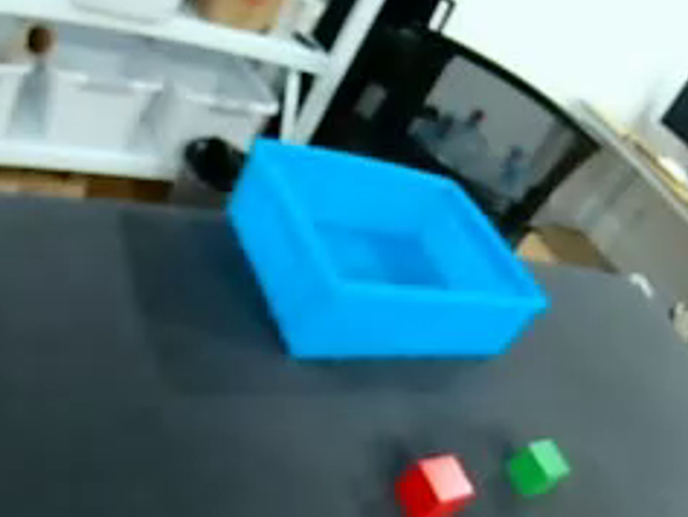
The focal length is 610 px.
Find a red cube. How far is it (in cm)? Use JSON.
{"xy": [431, 483], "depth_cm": 34.5}
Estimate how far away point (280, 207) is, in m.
0.413
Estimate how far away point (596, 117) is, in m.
2.420
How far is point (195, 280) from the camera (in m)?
0.421
